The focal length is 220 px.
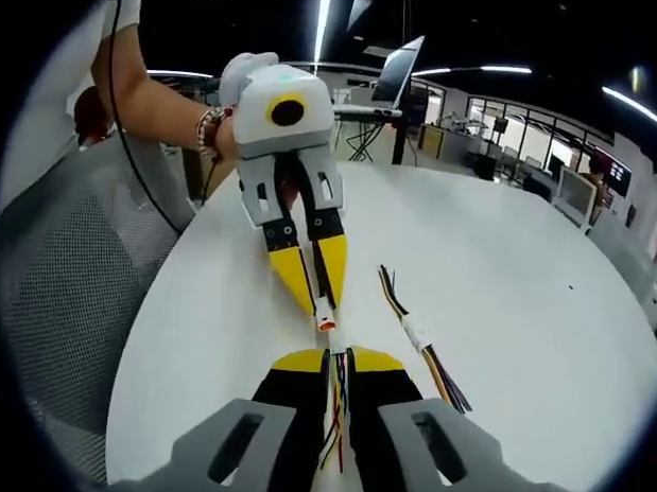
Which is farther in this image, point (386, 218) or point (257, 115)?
point (386, 218)

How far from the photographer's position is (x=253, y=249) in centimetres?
24.6

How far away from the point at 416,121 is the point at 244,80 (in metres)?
5.744

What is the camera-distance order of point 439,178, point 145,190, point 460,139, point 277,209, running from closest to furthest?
point 277,209
point 145,190
point 439,178
point 460,139

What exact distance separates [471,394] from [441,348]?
1.98 inches

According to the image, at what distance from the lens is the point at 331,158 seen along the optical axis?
174 millimetres

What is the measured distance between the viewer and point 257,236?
267 millimetres

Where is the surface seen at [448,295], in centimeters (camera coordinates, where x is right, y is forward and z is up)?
(12.2, 20.2, -5.0)

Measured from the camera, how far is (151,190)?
228mm

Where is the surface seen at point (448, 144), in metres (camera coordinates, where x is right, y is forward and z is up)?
(2.428, 3.793, 2.092)

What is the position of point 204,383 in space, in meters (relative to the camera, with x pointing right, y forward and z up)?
(-0.089, 0.120, -0.097)

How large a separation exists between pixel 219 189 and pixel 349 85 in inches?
230.98

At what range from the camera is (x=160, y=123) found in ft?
0.690

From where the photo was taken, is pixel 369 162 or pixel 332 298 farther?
pixel 369 162

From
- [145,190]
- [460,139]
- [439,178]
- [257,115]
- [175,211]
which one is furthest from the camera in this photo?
[460,139]

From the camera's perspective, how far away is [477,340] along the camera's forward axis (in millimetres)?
156

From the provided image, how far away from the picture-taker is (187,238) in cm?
25.8

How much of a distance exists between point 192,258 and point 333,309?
18.1 centimetres

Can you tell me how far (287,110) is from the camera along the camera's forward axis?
4.91 inches

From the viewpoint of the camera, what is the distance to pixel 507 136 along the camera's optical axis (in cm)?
347.3

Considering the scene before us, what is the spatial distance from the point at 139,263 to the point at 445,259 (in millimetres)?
379

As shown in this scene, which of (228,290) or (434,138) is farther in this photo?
(434,138)

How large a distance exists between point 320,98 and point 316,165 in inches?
2.23
